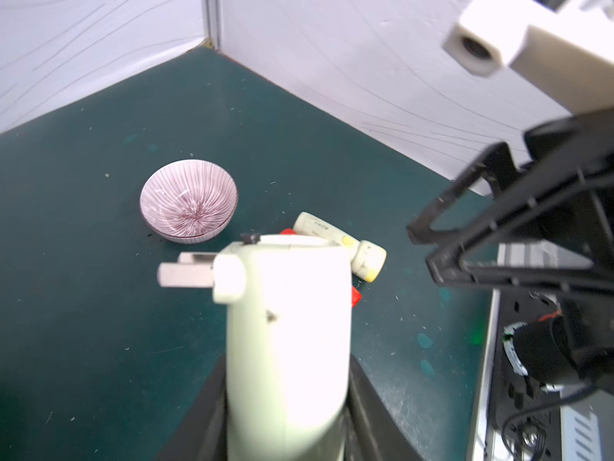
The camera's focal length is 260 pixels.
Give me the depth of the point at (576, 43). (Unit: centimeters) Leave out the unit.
11.6
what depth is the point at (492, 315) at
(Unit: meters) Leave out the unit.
0.376
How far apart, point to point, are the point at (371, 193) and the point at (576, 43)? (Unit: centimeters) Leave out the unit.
33.3
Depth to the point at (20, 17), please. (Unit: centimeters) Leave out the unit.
31.7
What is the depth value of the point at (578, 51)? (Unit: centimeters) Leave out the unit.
11.7
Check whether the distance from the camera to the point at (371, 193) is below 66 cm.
Yes.
